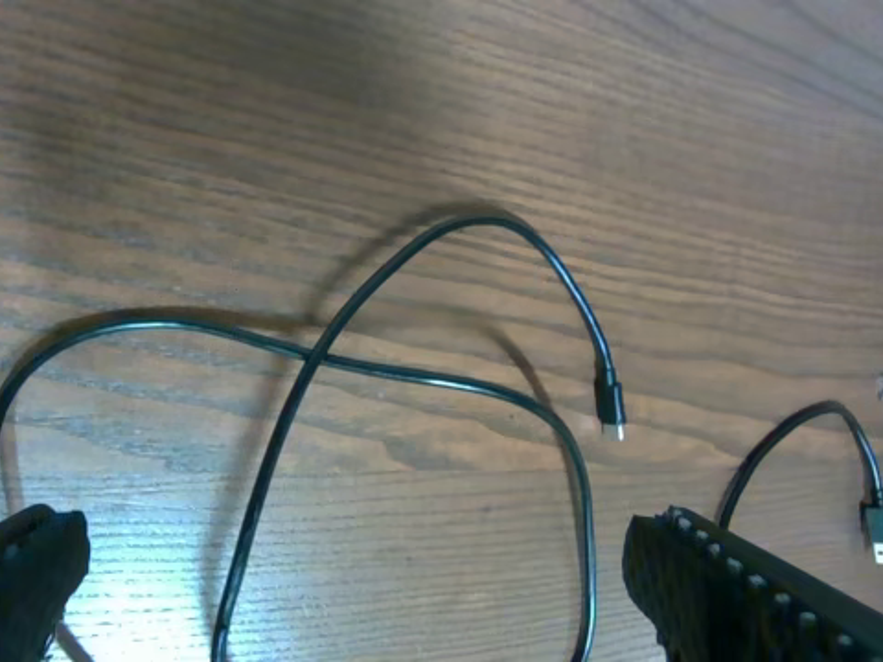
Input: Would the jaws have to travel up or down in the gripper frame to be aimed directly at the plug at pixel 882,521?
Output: down
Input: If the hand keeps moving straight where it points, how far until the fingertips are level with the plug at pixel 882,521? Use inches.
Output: 7.4 in
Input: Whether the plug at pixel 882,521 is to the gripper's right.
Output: yes
